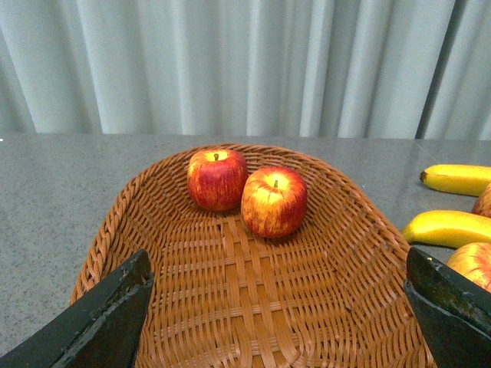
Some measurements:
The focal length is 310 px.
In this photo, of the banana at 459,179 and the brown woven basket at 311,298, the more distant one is the banana.
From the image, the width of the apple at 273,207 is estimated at 6 centimeters.
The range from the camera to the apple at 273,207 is 28 centimeters.
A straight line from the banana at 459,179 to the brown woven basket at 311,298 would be 31 centimeters long.
